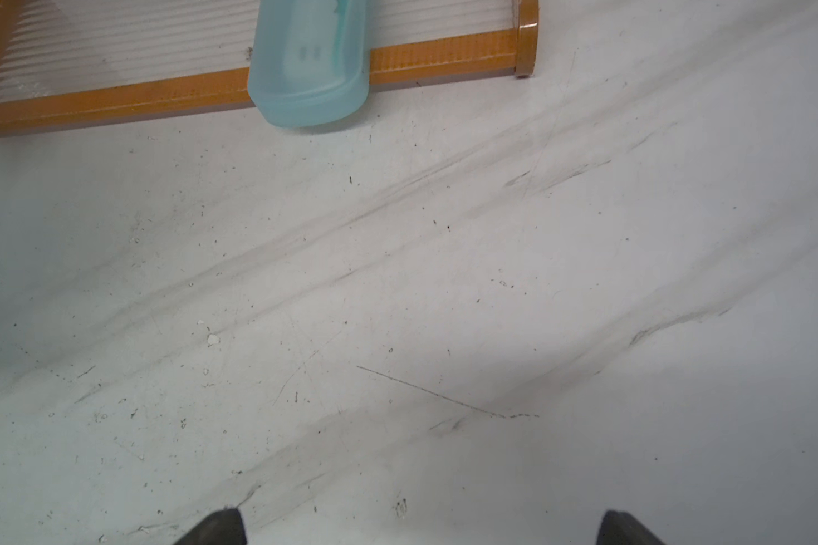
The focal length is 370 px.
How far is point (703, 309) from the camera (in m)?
0.185
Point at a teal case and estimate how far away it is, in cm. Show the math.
Pixel: (307, 86)
Edge pixels: (251, 56), (369, 56)
Apparent size = 369 - 251 = 118 px
Real size ≈ 7.6 cm
Distance from the camera = focal length * real size / apparent size = 370 * 7.6 / 118 = 23.8 cm
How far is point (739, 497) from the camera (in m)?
0.162
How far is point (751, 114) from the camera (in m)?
0.209
